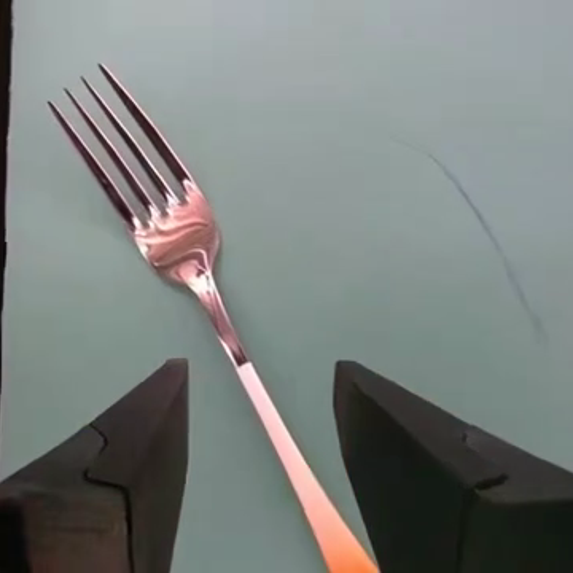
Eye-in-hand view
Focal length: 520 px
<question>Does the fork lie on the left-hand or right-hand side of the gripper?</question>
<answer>Left.</answer>
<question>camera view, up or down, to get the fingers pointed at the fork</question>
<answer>Up.</answer>
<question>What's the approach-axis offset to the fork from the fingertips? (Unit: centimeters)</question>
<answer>5.3 cm.</answer>
